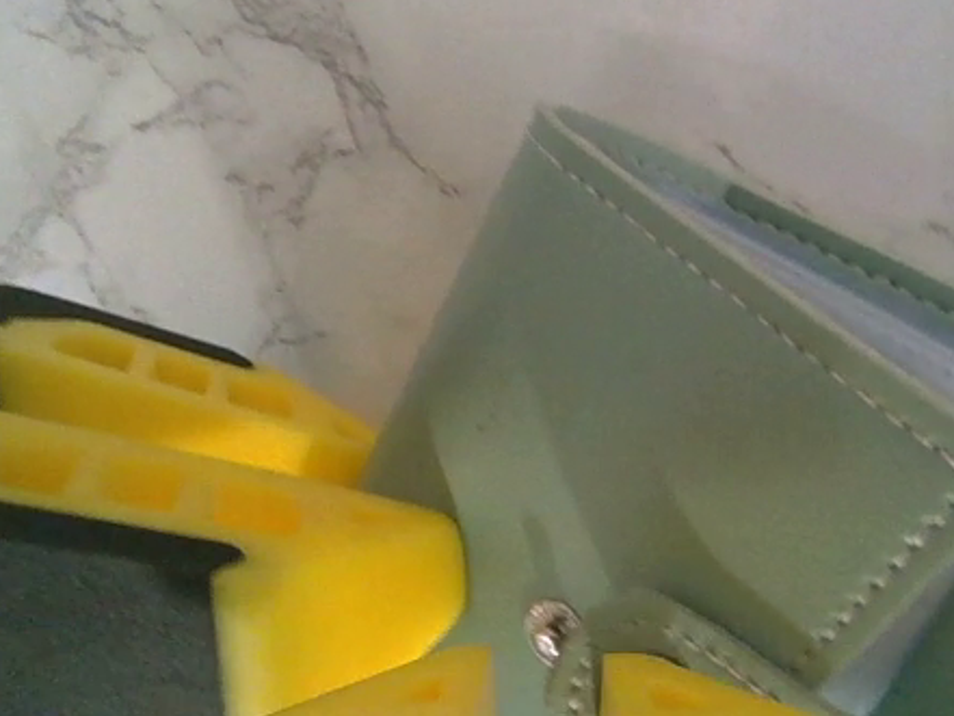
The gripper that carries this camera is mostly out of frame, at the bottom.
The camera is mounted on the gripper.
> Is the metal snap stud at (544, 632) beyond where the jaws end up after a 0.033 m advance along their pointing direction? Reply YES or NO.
NO.
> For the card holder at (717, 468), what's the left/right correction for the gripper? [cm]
Right 1.8 cm.
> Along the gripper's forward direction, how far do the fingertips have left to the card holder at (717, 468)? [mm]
~9 mm.
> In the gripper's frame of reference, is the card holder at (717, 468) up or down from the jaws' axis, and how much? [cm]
Up 2.3 cm.
